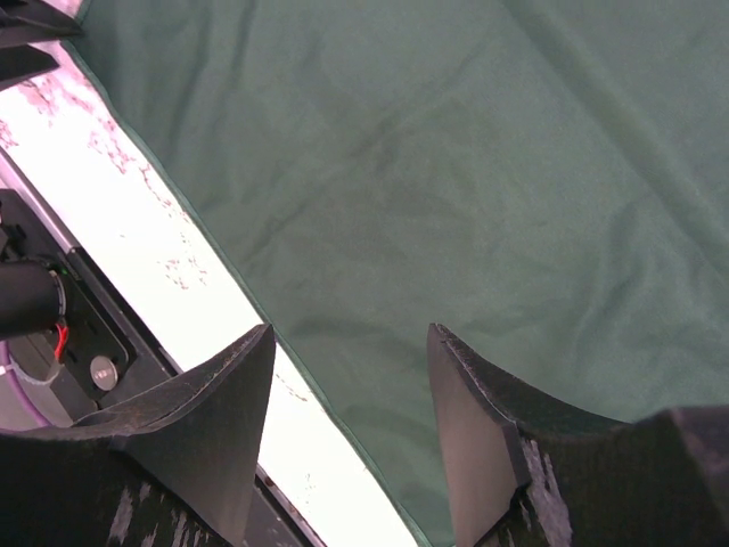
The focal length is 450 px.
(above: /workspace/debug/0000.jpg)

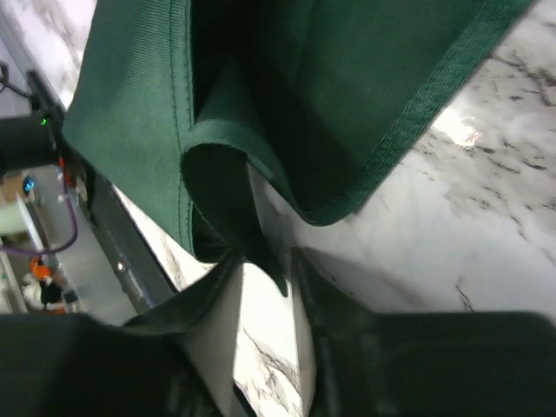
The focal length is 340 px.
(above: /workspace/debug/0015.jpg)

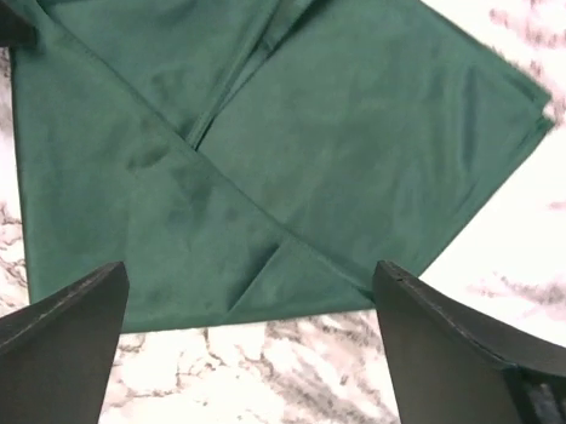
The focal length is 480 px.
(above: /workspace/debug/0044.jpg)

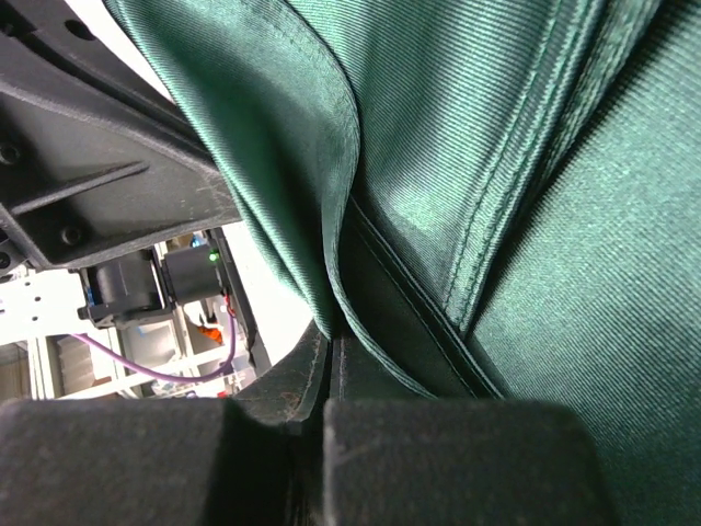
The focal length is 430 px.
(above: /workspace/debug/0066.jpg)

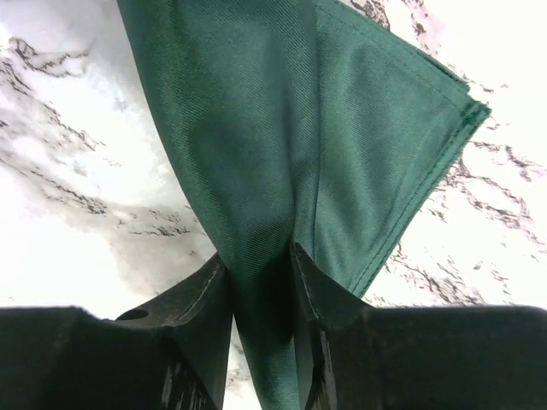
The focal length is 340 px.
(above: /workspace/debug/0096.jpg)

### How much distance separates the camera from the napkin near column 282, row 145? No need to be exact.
13 centimetres

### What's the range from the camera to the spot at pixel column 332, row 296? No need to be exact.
9 centimetres

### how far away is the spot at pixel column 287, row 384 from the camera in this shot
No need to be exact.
15 centimetres

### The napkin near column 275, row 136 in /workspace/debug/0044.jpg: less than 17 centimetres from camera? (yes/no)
No

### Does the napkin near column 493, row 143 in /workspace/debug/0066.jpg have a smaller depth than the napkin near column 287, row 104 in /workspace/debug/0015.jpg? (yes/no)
Yes

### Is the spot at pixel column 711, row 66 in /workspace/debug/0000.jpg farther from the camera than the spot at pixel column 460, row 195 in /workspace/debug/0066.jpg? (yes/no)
Yes

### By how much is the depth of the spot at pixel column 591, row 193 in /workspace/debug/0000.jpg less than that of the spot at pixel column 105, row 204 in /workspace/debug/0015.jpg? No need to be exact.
13 centimetres

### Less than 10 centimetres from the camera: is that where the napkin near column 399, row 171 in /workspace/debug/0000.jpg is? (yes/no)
No

